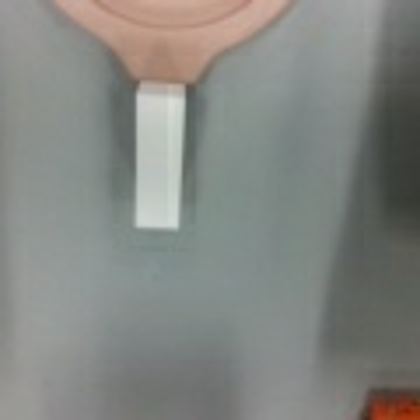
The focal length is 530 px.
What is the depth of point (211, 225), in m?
0.278
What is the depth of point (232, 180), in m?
0.269
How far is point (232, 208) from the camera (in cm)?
27.5
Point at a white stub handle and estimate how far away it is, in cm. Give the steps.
Pixel: (162, 106)
Endpoints: (161, 85), (161, 229)
Apparent span = 229 - 85 = 144 px
True span ~ 6.0 cm
Depth = focal length * true span / apparent span = 530 * 6.0 / 144 = 22.1 cm
